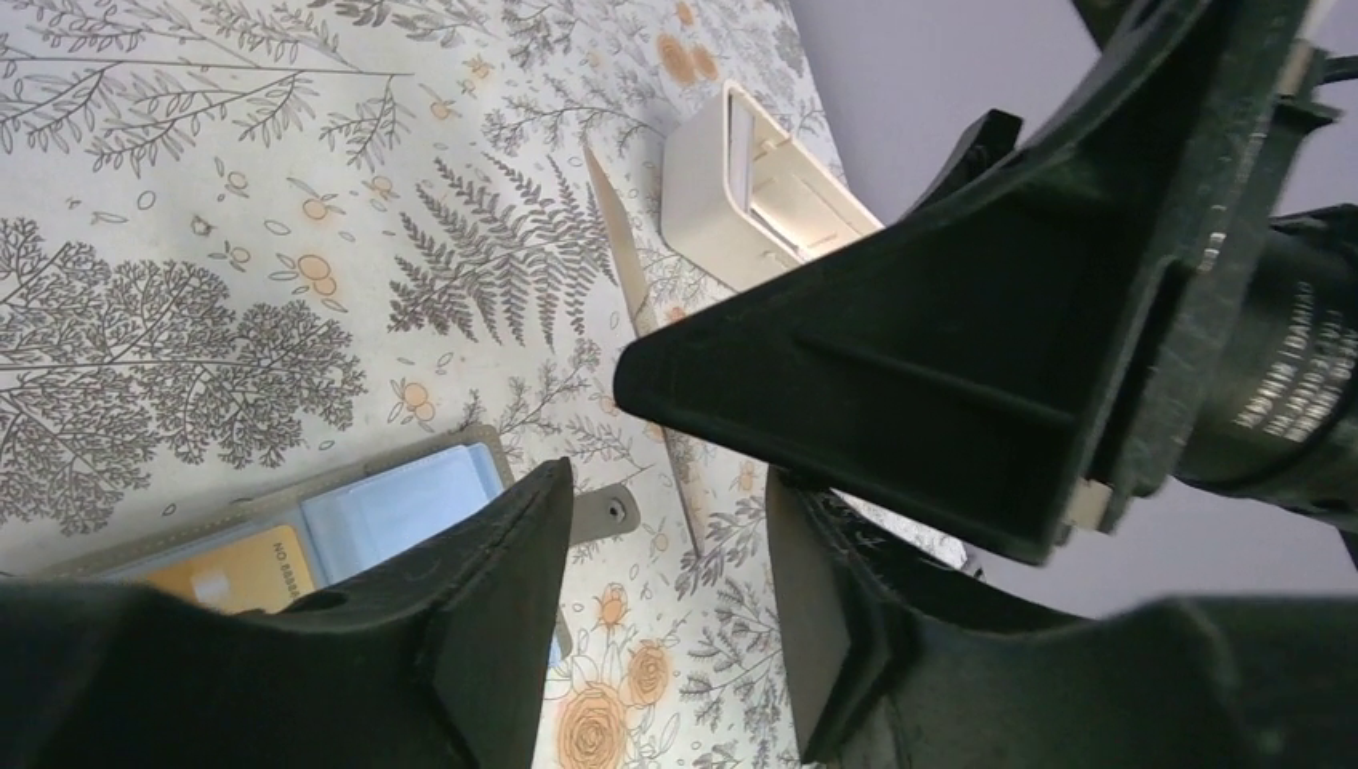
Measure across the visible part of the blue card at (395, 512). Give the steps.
Physical span: about 7.1 cm
Opposite edges: (307, 546), (496, 474)
Span in pixels = sqrt((496 - 307)^2 + (546 - 474)^2) = 202 px
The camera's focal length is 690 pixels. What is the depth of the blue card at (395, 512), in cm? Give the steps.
Depth = focal length * physical span / span in pixels = 690 * 7.1 / 202 = 24.3 cm
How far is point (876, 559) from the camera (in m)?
0.09
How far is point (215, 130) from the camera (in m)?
0.24
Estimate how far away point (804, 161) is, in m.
0.47
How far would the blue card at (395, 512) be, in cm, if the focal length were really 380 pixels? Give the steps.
Depth = focal length * physical span / span in pixels = 380 * 7.1 / 202 = 13.4 cm
